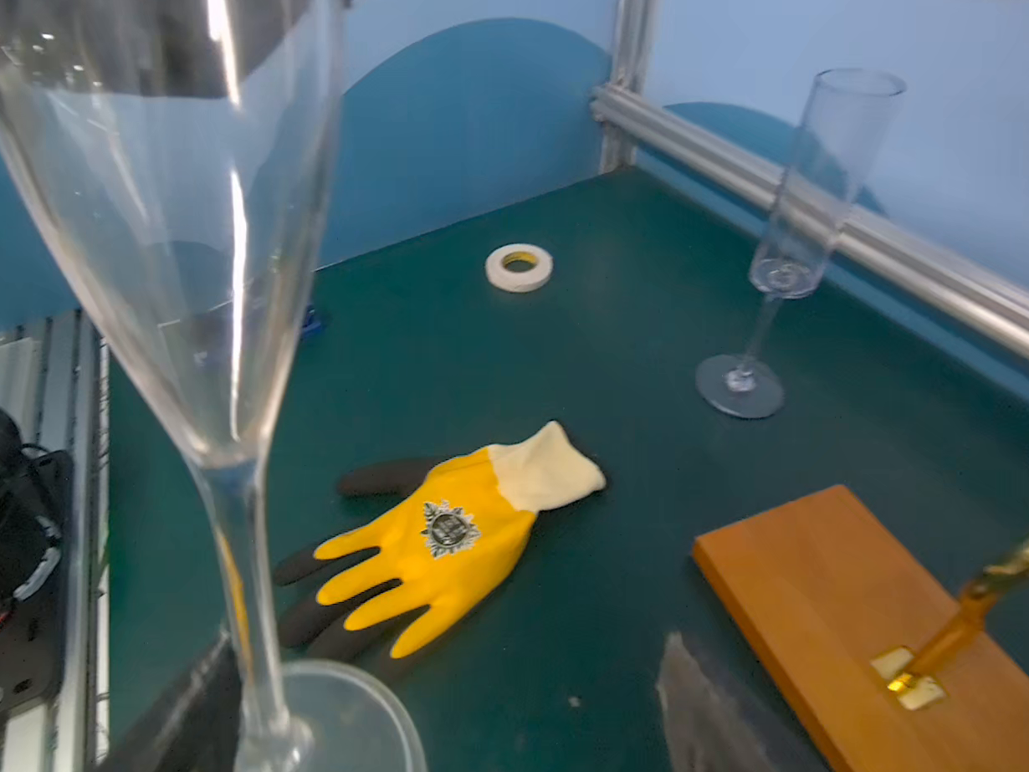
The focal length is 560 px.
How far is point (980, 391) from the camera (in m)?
0.491
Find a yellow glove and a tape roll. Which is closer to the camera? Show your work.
Yellow glove: pixel (437, 552), depth: about 38.4 cm
Tape roll: pixel (509, 280), depth: about 64.1 cm
Compare the depths: 38.4 < 64.1
Closer to the camera: yellow glove
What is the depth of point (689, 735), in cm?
8.6
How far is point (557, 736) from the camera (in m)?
0.327
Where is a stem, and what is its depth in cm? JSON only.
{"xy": [738, 377], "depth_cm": 50.6}
